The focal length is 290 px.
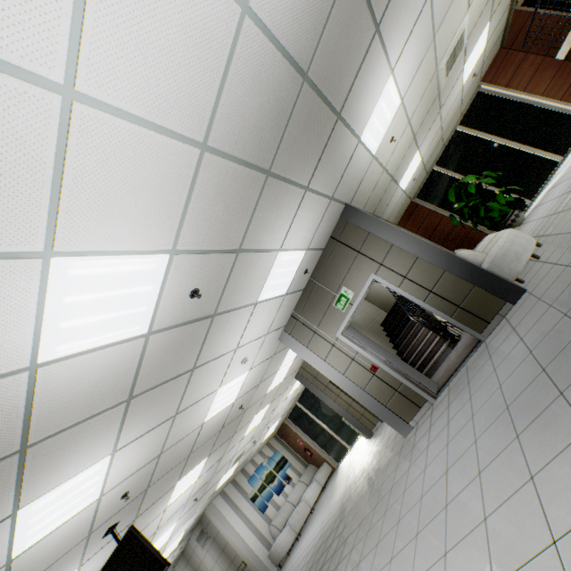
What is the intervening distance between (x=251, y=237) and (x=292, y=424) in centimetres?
1354

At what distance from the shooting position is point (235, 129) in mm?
2578

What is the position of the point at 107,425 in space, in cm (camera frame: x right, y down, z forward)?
(-211, 166, 339)

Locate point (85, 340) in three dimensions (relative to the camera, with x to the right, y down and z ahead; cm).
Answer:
(-176, 48, 250)

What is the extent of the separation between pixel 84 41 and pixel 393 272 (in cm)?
508

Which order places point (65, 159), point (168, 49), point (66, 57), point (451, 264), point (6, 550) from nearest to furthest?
point (66, 57), point (65, 159), point (168, 49), point (6, 550), point (451, 264)

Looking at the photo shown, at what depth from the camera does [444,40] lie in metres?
5.24

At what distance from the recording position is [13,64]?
1367 mm

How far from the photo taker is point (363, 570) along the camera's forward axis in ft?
11.7

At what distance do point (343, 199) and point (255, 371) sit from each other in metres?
4.32

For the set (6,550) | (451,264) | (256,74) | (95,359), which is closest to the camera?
(256,74)

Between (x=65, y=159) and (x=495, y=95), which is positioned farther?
(x=495, y=95)

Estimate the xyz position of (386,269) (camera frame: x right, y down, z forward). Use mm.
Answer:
(1931, -298, 5445)

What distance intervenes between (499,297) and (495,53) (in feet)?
29.8

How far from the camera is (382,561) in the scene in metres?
3.25

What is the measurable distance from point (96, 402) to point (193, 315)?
134 centimetres

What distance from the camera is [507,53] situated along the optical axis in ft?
29.1

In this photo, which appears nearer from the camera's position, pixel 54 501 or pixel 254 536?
pixel 54 501

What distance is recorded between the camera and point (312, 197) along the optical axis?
174 inches

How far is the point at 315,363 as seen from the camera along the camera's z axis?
6.42 metres

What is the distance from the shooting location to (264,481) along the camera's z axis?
1264 centimetres

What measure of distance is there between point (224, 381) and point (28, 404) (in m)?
3.41

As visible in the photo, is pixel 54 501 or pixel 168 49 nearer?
pixel 168 49
